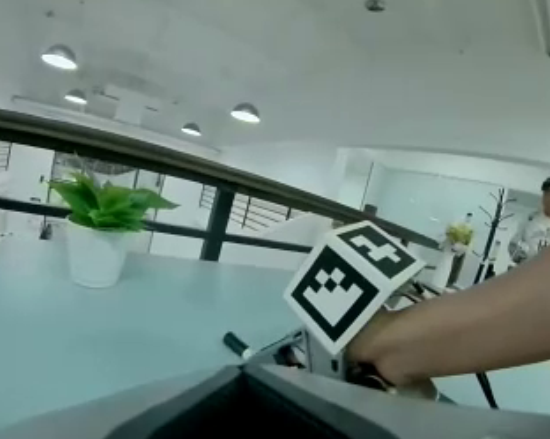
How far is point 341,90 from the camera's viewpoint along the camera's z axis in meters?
4.34

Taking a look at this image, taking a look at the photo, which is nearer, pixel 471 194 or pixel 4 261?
pixel 4 261

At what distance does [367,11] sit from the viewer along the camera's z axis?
9.821 ft

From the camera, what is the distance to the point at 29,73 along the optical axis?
353.4 cm

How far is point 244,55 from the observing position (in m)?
4.41

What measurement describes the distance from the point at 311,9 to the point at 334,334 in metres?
4.22

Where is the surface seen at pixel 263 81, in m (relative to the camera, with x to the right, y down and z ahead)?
(-0.182, -2.801, 5.154)

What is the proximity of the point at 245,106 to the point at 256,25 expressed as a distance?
1342 millimetres

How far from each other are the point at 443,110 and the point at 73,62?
4.99 m

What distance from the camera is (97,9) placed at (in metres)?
3.01

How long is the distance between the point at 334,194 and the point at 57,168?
601.3 cm

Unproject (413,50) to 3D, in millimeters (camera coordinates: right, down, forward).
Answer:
(2062, -2469, 3437)

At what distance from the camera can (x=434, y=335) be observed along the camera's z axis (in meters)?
0.16

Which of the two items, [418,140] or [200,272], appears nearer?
[200,272]

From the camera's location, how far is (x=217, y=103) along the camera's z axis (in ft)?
18.58

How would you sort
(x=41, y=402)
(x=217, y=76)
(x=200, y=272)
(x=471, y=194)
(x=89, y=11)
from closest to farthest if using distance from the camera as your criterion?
(x=41, y=402), (x=200, y=272), (x=89, y=11), (x=471, y=194), (x=217, y=76)

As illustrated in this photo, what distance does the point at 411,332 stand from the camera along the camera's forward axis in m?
0.17

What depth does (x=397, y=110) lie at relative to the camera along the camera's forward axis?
143.14 inches

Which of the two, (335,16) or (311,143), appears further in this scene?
(311,143)

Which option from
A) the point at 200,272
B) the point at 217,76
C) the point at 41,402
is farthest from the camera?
the point at 217,76

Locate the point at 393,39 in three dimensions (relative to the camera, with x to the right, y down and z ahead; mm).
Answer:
(1732, -2545, 3345)

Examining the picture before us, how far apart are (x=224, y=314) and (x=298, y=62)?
501.1cm

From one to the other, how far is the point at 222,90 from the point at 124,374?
19.620 feet
